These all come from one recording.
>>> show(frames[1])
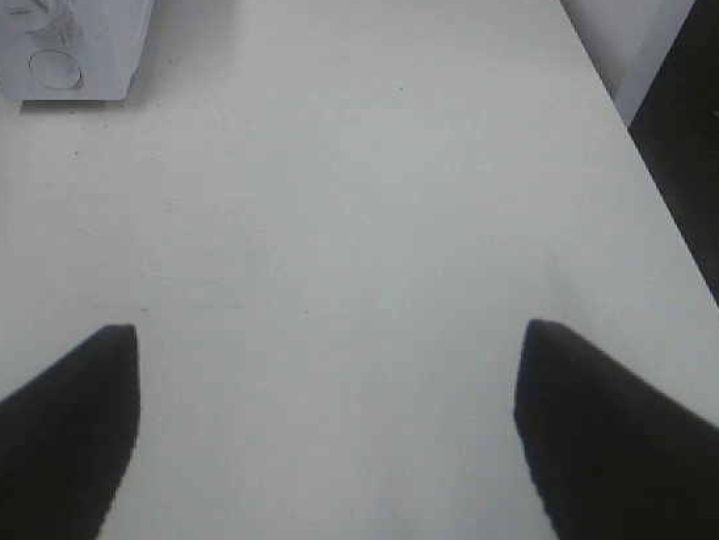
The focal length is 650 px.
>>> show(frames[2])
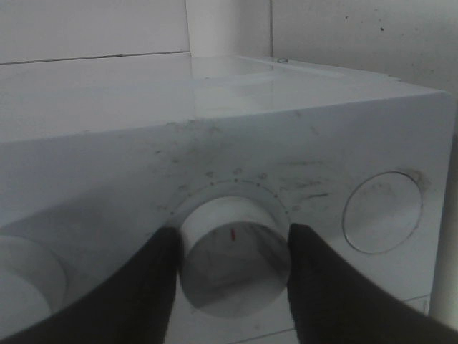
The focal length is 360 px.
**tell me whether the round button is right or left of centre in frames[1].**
Left

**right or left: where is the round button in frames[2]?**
Right

